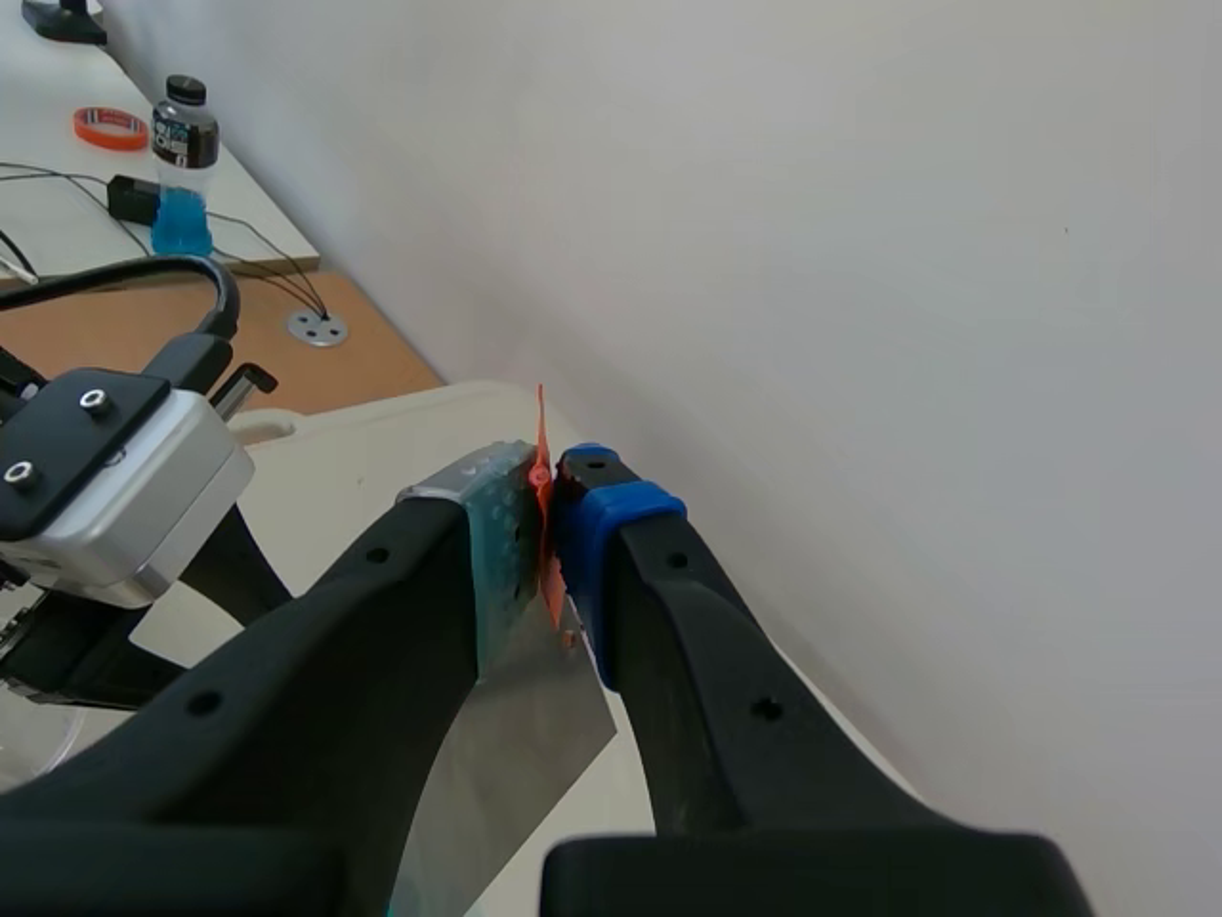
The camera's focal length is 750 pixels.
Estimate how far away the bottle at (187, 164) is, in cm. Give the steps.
Physical size ≈ 6.4 cm
Edge pixels: (156, 164), (213, 165)
Size in the image = √((213 - 156)² + (165 - 164)²) = 57 px
Depth = focal length × physical size / size in the image = 750 × 6.4 / 57 = 84.2 cm
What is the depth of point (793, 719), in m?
0.07
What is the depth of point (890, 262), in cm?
57.8
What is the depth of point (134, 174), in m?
1.02
